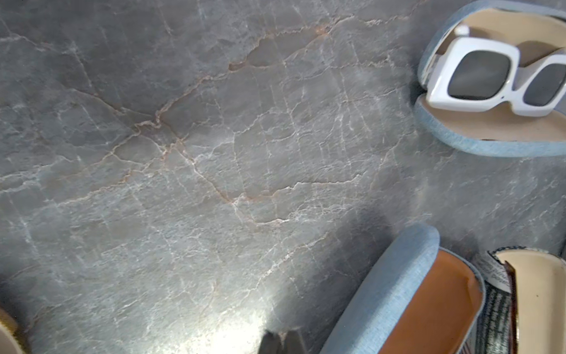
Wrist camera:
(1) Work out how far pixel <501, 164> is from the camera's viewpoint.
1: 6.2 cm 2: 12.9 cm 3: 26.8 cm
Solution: 3
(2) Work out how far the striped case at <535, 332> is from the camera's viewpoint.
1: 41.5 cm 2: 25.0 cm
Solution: 2
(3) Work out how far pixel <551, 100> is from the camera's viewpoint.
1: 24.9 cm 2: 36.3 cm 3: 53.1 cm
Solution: 1
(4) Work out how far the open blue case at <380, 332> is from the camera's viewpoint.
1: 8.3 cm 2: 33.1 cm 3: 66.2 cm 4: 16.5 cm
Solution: 4
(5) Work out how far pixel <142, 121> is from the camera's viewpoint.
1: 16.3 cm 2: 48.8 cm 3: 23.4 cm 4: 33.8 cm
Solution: 1
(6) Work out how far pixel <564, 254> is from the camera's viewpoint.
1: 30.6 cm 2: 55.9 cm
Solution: 1
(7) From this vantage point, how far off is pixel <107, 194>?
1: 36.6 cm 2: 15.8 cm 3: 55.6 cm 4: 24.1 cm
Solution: 2
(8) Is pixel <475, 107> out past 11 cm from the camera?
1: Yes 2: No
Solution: 1
